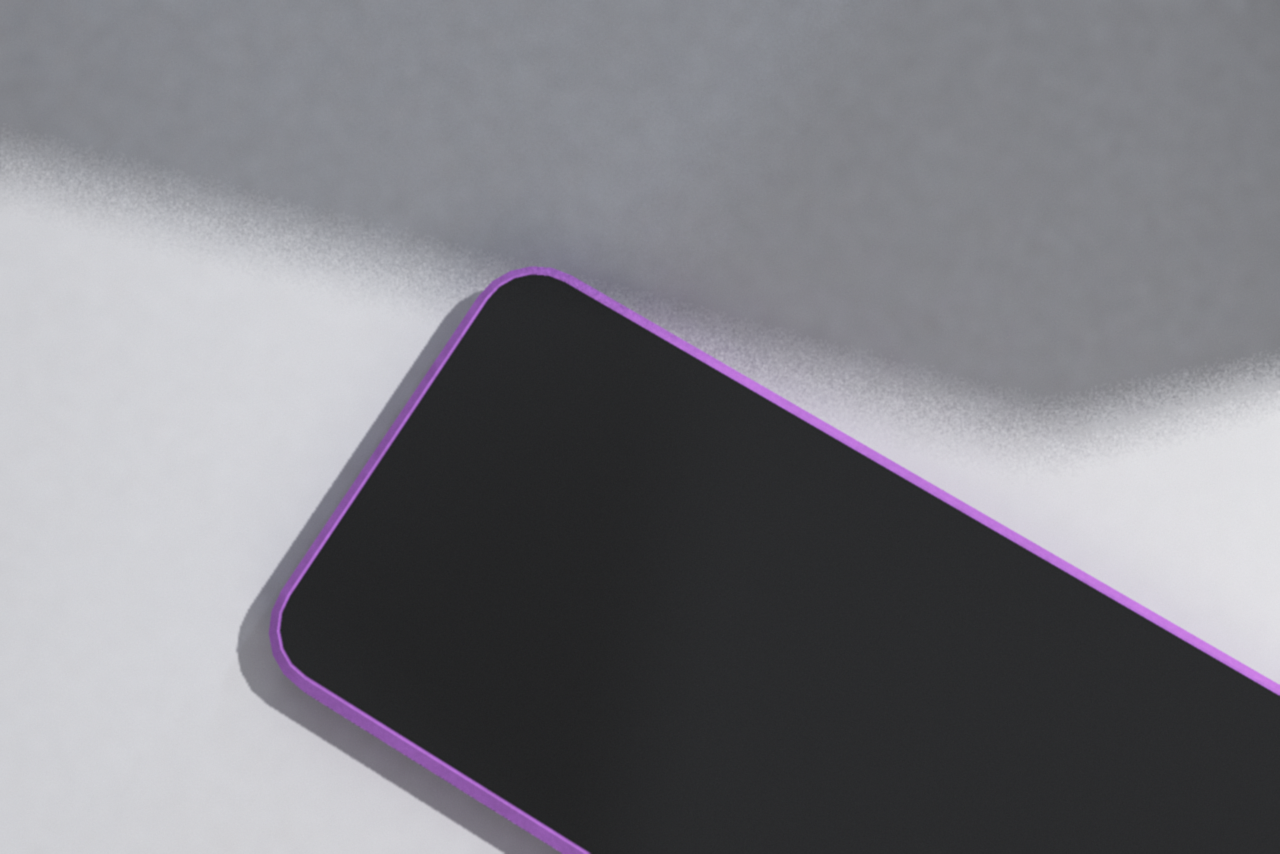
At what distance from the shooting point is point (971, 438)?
29.2cm

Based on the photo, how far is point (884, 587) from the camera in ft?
0.91

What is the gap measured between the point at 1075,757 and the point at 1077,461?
0.158 ft

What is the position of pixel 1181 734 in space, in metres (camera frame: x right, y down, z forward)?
(0.080, 0.045, 0.272)

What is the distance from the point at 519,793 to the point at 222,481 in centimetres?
6.9

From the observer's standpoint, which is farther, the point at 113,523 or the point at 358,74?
the point at 358,74

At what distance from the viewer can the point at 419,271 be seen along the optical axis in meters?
0.30

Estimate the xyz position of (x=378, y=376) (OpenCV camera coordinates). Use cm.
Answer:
(-4.2, -0.8, 29.4)

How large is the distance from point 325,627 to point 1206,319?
0.15 metres

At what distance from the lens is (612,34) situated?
311 millimetres

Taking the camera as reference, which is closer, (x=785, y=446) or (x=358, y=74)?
(x=785, y=446)

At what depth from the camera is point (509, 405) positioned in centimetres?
28.4

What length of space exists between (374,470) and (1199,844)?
0.439 feet

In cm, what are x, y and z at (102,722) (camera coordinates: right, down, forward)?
(-8.1, 4.5, 27.8)

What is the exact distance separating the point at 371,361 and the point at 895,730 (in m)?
0.10

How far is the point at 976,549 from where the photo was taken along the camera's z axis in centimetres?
27.9

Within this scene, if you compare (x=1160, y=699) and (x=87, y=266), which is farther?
(x=87, y=266)

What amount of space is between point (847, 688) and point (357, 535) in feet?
0.25

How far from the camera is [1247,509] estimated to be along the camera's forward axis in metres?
0.29

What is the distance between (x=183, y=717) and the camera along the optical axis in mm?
279

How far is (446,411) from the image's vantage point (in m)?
0.28
